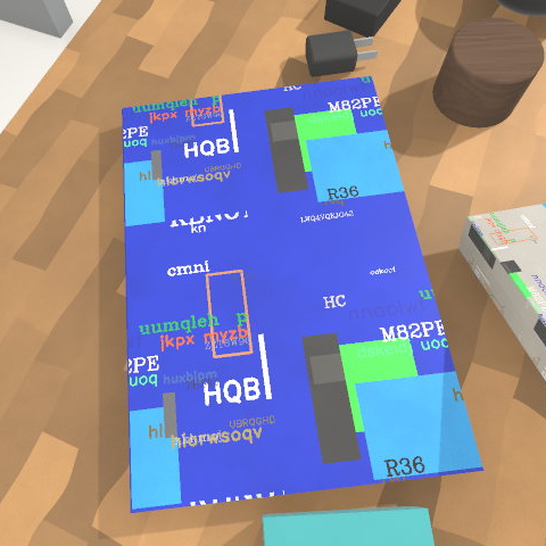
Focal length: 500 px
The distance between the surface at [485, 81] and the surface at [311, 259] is 15.0 centimetres.
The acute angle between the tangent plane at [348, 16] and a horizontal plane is 90 degrees.
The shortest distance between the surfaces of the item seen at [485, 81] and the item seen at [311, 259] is 4.2 centimetres.
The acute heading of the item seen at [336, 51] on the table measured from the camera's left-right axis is 9 degrees.
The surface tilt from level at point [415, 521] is 0 degrees.
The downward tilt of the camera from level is 67 degrees.
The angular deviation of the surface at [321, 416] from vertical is 90 degrees.
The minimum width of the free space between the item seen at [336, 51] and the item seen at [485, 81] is 4.4 centimetres.
